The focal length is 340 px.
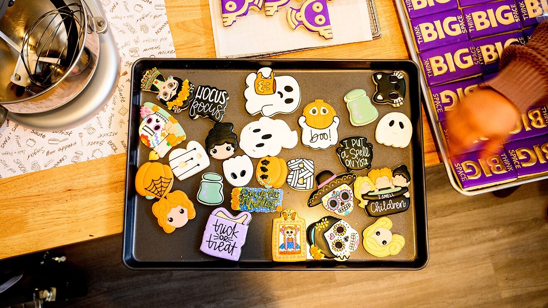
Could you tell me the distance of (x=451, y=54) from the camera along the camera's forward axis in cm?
76

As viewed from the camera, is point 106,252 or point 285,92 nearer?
point 285,92

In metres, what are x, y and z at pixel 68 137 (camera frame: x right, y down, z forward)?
(-0.46, -0.04, 0.75)

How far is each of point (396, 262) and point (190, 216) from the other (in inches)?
18.1

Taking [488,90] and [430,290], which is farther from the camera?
[430,290]

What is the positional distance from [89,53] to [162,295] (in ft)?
3.20

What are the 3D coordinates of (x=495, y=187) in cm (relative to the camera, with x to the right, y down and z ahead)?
(50, 8, 77)

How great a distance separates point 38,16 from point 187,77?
1.01 ft

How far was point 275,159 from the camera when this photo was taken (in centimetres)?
74

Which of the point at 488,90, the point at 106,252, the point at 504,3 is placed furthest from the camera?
the point at 106,252

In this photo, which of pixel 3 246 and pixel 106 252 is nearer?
pixel 3 246

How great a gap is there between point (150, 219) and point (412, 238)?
58 centimetres

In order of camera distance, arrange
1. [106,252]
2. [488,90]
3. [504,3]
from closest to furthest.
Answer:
[488,90] → [504,3] → [106,252]

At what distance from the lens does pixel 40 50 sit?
67 cm

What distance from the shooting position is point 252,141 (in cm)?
75

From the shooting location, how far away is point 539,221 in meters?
1.33

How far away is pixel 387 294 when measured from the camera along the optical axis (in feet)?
4.29

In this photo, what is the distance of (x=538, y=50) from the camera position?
1.97 ft

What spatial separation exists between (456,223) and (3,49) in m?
1.49

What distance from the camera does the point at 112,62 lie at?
29.6 inches

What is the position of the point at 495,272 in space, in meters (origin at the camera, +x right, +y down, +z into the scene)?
(0.86, 0.46, 1.32)

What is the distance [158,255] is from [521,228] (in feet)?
4.47

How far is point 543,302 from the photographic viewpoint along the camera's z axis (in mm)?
1308
